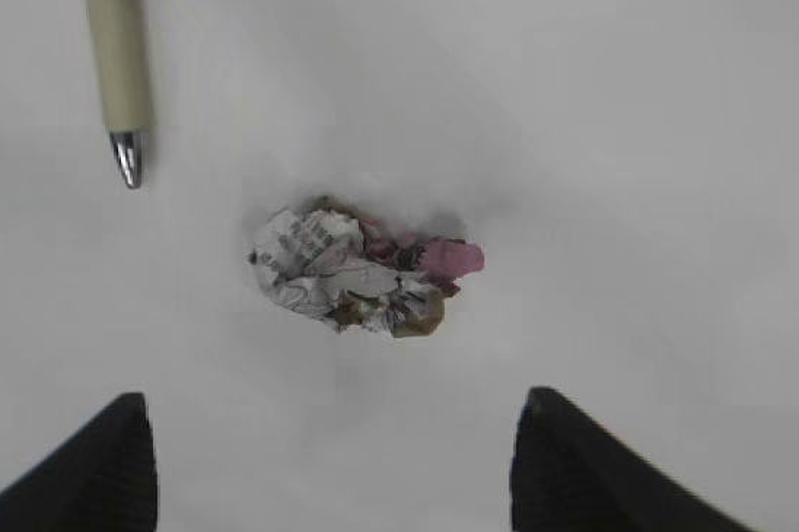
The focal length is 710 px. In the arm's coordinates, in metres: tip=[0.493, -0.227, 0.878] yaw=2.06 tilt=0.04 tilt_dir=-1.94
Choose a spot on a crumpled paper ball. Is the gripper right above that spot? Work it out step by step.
Crumpled paper ball: at (359, 270)
Spot straight below the gripper: (333, 239)
Gap right in the image: about 0.007 m
Gap up in the image: about -0.007 m
Image right, in the arm's axes = (cos(yaw), sin(yaw)) = (cos(2.06), sin(2.06)) = (-0.470, 0.883)
Image up, in the arm's axes = (-sin(yaw), cos(yaw)) = (-0.883, -0.470)
Move = gap right * image right + gap up * image up = 0.007 * (-0.470, 0.883) + (-0.007) * (-0.883, -0.470) = (0.003, 0.009) m
Goal = tip + move = (0.493, -0.227) + (0.003, 0.009) = (0.496, -0.218) m
Length of the move = sqrt(0.003^2 + 0.009^2) = 0.009 m
Lined up (within 0.02 m)? 0.009 < 0.02, so yes
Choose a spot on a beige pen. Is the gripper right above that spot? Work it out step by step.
Beige pen: at (114, 64)
Spot straight below the gripper: (333, 239)
Gap right in the image: about -0.057 m
Gap up in the image: about 0.045 m
Image right, in the arm's axes = (cos(yaw), sin(yaw)) = (cos(2.06), sin(2.06)) = (-0.470, 0.883)
Image up, in the arm's axes = (-sin(yaw), cos(yaw)) = (-0.883, -0.470)
Move = gap right * image right + gap up * image up = -0.057 * (-0.470, 0.883) + 0.045 * (-0.883, -0.470) = (-0.013, -0.071) m
Goal = tip + move = (0.493, -0.227) + (-0.013, -0.071) = (0.480, -0.298) m
Length of the move = sqrt((-0.013)^2 + (-0.071)^2) = 0.072 m
Lined up (within 0.02 m)? 0.072 >= 0.02, so no
